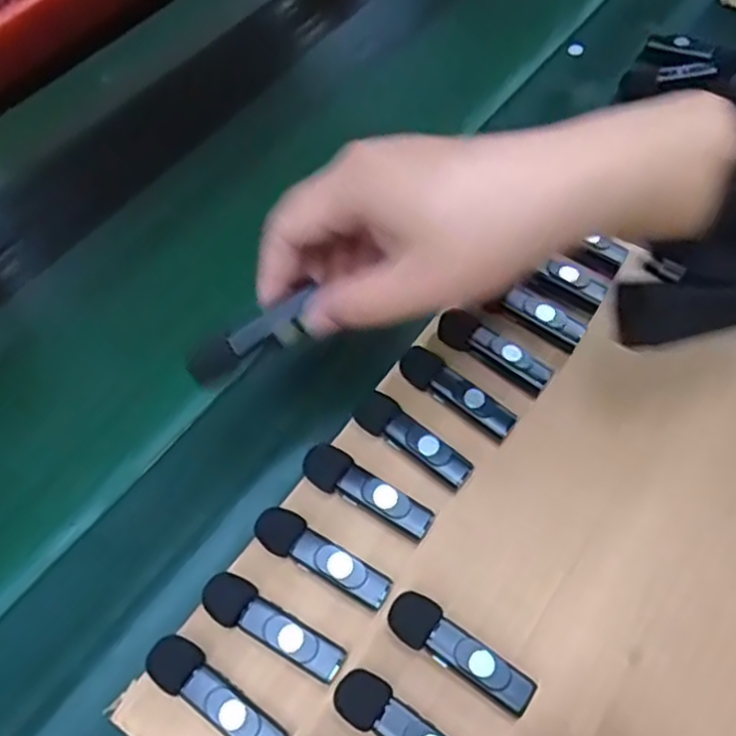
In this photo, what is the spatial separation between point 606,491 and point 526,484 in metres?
0.036

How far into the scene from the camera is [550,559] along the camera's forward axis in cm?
31.9

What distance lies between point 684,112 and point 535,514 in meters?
0.179

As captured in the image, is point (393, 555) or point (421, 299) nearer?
point (421, 299)

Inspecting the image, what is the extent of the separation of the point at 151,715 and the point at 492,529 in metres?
0.164

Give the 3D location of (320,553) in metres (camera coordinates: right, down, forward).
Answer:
(-0.020, 0.080, 0.305)

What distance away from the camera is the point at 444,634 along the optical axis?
0.291 m

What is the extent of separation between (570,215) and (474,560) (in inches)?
6.19

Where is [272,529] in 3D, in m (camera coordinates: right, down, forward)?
(-0.043, 0.072, 0.316)

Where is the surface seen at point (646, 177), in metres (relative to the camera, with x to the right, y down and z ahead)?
(0.098, -0.067, 0.248)

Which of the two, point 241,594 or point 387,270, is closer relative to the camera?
point 387,270

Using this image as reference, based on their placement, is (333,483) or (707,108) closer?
(707,108)

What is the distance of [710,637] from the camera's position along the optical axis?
297mm

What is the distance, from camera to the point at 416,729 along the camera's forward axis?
27.1 centimetres

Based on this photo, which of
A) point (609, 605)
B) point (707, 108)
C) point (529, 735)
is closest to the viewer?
point (707, 108)

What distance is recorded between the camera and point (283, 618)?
29.1 cm

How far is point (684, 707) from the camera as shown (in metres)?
0.282

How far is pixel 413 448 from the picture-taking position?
331mm

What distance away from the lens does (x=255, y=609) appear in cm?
29.7

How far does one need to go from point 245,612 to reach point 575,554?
14.7 centimetres

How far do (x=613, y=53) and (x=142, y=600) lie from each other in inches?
18.71

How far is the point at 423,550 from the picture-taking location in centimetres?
32.1

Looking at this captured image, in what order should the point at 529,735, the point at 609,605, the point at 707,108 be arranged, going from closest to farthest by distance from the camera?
1. the point at 707,108
2. the point at 529,735
3. the point at 609,605
